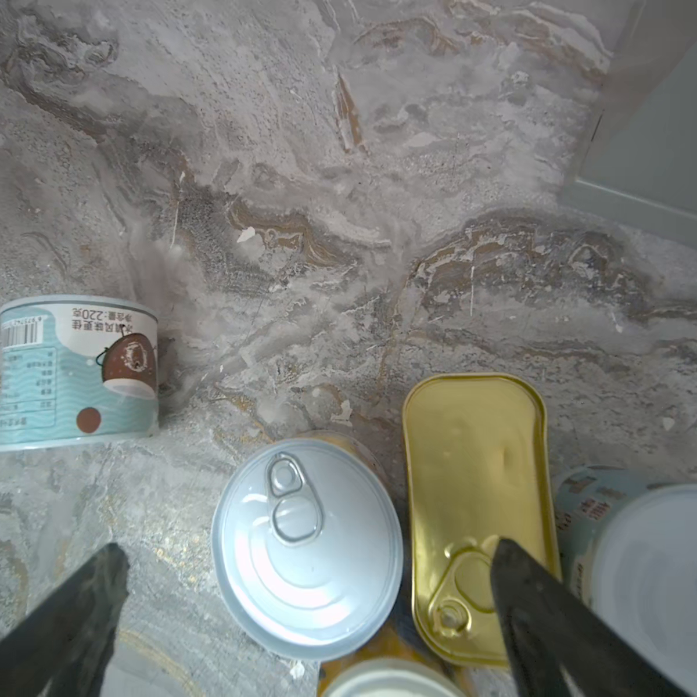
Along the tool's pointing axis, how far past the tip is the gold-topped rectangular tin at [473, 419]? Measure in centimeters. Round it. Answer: roughly 6 cm
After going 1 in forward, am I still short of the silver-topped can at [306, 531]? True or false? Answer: true
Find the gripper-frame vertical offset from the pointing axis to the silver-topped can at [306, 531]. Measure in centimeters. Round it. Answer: down: 4 cm
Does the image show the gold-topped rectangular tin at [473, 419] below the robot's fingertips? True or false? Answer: false
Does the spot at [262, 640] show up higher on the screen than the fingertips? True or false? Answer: false
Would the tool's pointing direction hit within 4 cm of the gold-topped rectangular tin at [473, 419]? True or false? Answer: false
